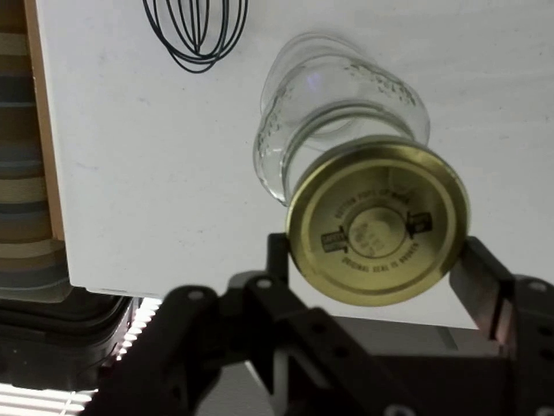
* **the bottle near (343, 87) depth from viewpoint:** 17.8 centimetres
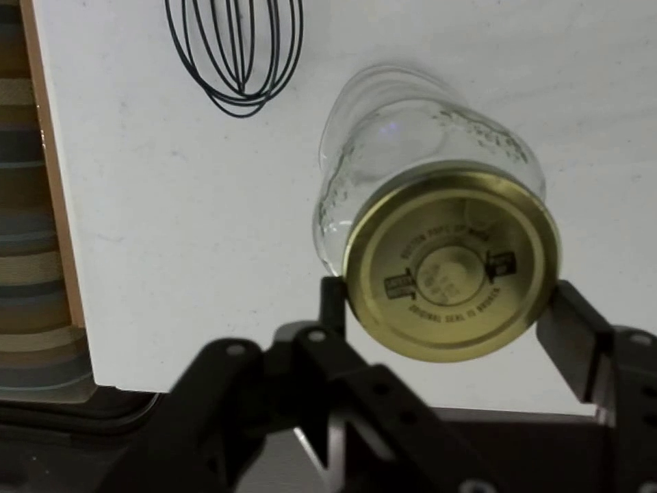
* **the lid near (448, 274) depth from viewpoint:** 14.9 centimetres
